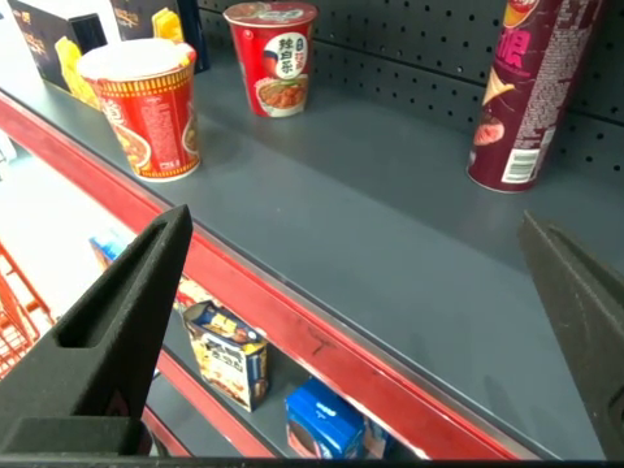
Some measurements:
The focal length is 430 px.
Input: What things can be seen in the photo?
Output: Noodle cups, a tall canister, boxes, shelves, gripper fingers
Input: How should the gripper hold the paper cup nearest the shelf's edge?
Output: Gently around its sides, without crushing it
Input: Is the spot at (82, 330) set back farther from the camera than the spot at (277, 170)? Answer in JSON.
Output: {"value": false}
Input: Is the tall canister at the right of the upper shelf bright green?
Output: No, the tall canister is dark purple or maroon.
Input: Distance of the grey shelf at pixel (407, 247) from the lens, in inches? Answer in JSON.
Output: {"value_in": 14.9}
